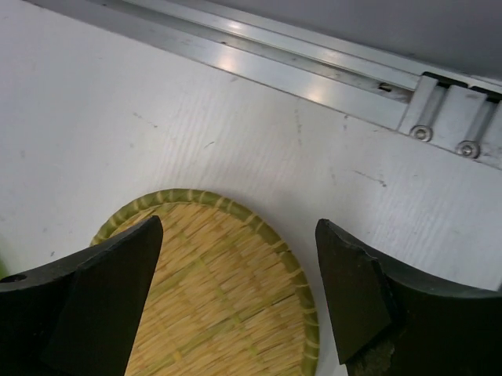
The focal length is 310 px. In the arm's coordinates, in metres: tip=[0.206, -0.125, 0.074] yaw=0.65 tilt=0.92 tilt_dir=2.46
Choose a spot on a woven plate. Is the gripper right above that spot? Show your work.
Woven plate: pixel (212, 298)
Where the gripper would land: (261, 219)
Error right in the image: about -0.035 m
Error up in the image: about -0.055 m
Image right, in the arm's axes = (cos(yaw), sin(yaw)) = (cos(0.65), sin(0.65)) = (0.796, 0.605)
Image up, in the arm's axes = (-sin(yaw), cos(yaw)) = (-0.605, 0.796)
Move = error right * image right + error up * image up = -0.035 * (0.796, 0.605) + (-0.055) * (-0.605, 0.796) = (0.005, -0.065) m
New position = tip + move = (0.206, -0.125) + (0.005, -0.065) = (0.211, -0.190) m
Distance to move = sqrt(0.005^2 + (-0.065)^2) = 0.065 m
Lined up (within 0.02 m)? 0.065 >= 0.02, so no
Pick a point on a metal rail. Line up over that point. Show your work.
Metal rail: pixel (314, 63)
Where the gripper would land: (261, 219)
Error right in the image: about 0.028 m
Error up in the image: about 0.105 m
Image right, in the arm's axes = (cos(yaw), sin(yaw)) = (cos(0.65), sin(0.65)) = (0.796, 0.605)
Image up, in the arm's axes = (-sin(yaw), cos(yaw)) = (-0.605, 0.796)
Move = error right * image right + error up * image up = 0.028 * (0.796, 0.605) + 0.105 * (-0.605, 0.796) = (-0.041, 0.101) m
New position = tip + move = (0.206, -0.125) + (-0.041, 0.101) = (0.165, -0.024) m
Distance to move = sqrt((-0.041)^2 + 0.101^2) = 0.109 m
Lined up before moving (within 0.02 m)? 0.109 >= 0.02, so no
